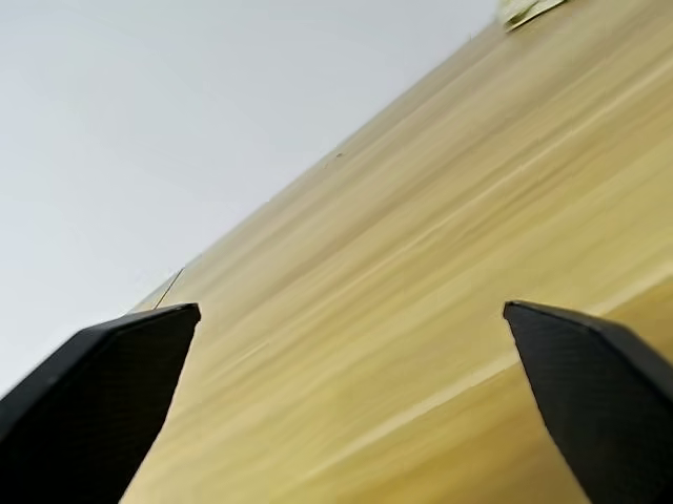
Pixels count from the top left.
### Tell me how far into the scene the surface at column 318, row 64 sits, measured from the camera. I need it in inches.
Around 20.1 inches.

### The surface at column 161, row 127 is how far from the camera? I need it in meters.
Maybe 0.535 meters.

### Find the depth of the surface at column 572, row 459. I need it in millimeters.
68 millimeters, roughly.

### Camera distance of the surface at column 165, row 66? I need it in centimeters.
Somewhere near 49.2 centimeters.

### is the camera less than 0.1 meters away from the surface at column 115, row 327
yep

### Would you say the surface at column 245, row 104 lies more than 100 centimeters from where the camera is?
nope

